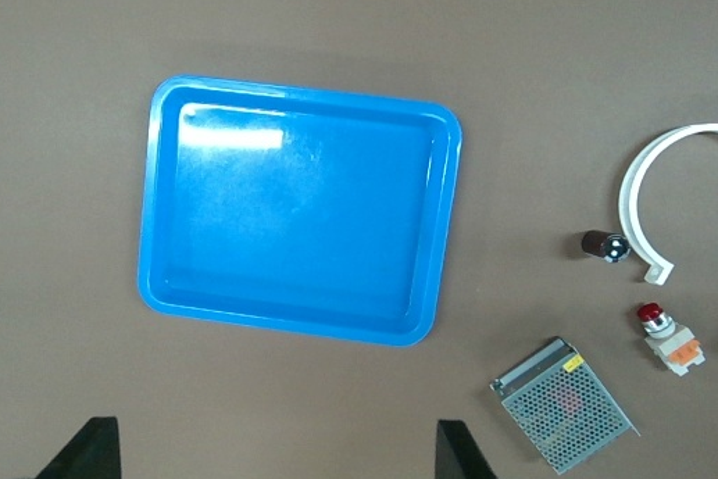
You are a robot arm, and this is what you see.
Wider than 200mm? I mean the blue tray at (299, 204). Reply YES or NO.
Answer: YES
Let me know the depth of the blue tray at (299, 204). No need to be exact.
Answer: 61cm
